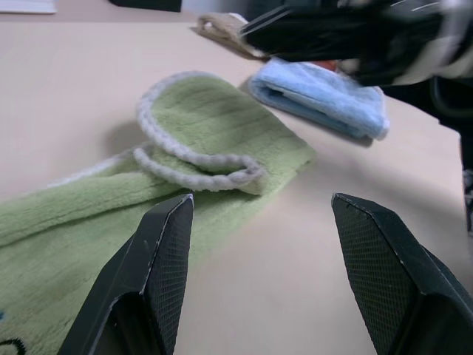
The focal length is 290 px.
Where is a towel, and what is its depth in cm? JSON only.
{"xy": [321, 95], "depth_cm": 35.9}
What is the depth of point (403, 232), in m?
0.07
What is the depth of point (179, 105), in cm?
21.6
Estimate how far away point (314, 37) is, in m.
0.18
